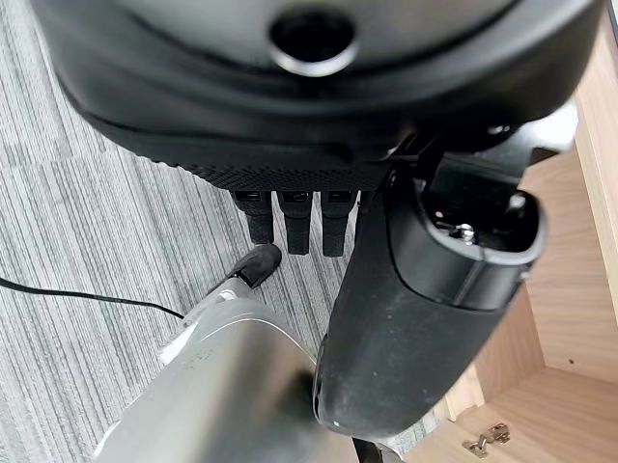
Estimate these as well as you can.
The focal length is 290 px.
Of point (274, 285) and point (219, 429), the one with the larger depth is point (274, 285).
Measured point to point, point (274, 285) and point (284, 396) are 56.5 cm apart.
In camera coordinates, point (115, 281) has a depth of 58.6 cm.
Of point (115, 325) and point (284, 396), the camera is closer to point (284, 396).
The camera sees point (603, 190) at a depth of 35.9 cm.
Looking through the camera, point (387, 375) is about 6.7 cm away.
